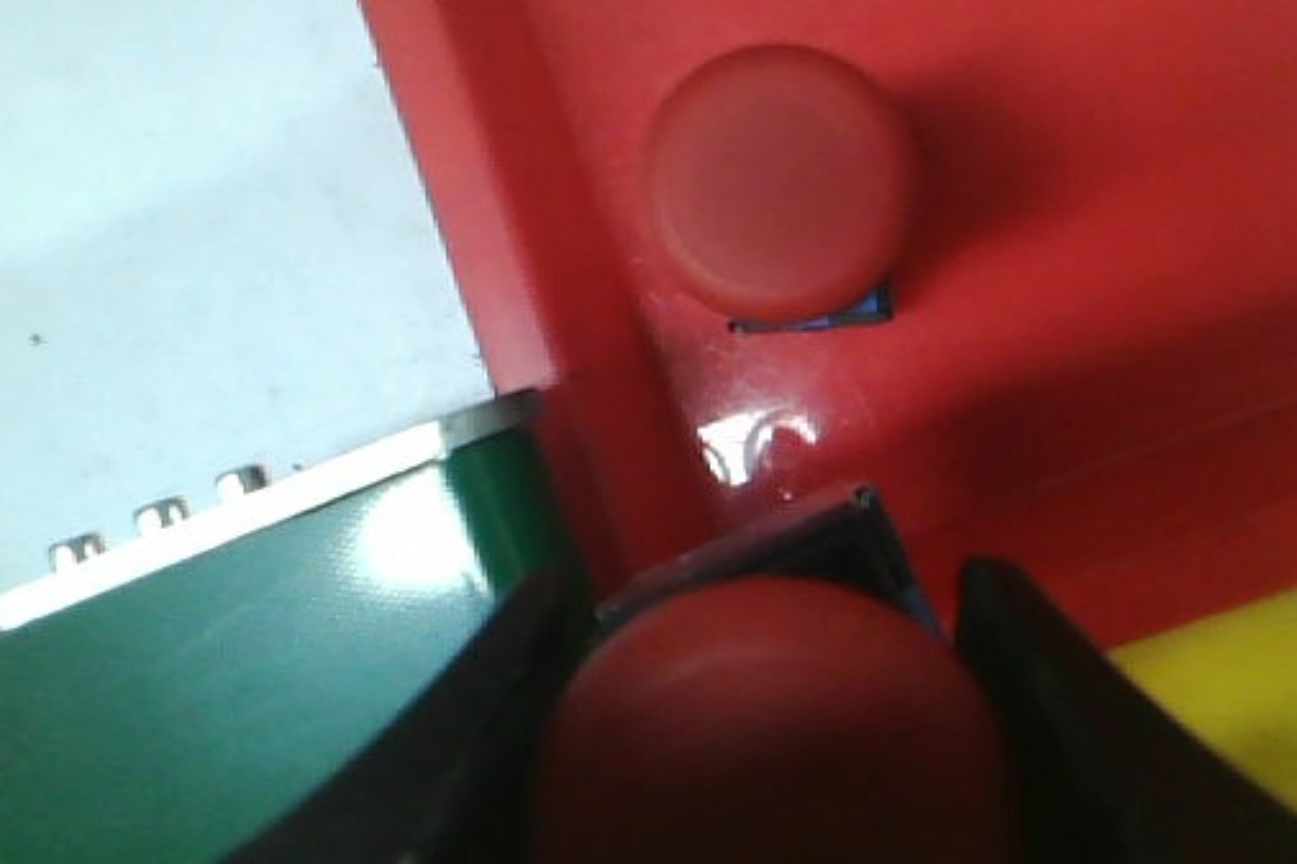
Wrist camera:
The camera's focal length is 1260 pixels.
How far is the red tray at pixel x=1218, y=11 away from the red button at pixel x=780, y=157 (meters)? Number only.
0.114

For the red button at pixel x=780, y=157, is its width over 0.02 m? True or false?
True

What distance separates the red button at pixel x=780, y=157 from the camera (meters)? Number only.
0.170

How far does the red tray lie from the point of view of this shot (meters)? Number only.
0.239

